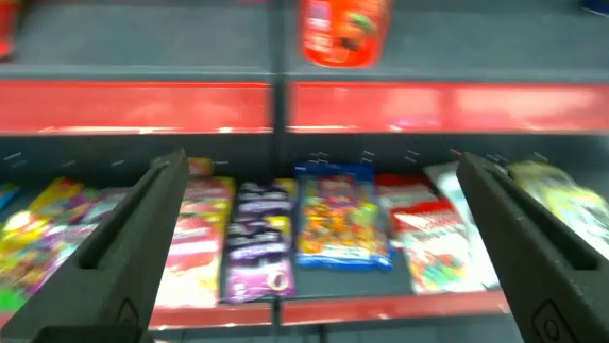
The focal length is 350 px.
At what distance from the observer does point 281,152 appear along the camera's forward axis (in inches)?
28.21

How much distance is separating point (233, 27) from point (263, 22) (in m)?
0.03

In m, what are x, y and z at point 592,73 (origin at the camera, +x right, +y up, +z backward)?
(0.235, 0.080, -0.284)

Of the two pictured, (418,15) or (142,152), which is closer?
(418,15)

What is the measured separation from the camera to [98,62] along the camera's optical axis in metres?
0.27

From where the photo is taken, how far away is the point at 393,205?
67.9 cm

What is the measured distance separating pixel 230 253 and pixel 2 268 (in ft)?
1.28

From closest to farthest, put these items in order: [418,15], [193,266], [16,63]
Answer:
1. [16,63]
2. [418,15]
3. [193,266]

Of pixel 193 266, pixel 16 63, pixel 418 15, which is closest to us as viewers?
pixel 16 63

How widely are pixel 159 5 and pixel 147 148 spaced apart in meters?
0.37

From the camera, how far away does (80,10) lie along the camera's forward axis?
13.70 inches

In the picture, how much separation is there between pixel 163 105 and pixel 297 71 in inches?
4.12

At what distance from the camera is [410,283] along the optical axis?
596 millimetres

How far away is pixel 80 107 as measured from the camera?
0.839 ft

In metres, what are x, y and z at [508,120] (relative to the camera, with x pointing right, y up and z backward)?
(0.169, 0.042, -0.286)

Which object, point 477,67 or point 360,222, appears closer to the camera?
point 477,67

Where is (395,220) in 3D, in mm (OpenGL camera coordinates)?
(173, -94, -650)

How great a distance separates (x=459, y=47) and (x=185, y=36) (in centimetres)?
24.4

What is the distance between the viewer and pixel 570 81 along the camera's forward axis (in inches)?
11.00

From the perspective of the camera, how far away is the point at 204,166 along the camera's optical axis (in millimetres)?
719

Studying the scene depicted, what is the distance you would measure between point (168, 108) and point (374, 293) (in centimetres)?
46.7

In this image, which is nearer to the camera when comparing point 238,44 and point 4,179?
point 238,44

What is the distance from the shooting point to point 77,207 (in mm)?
655
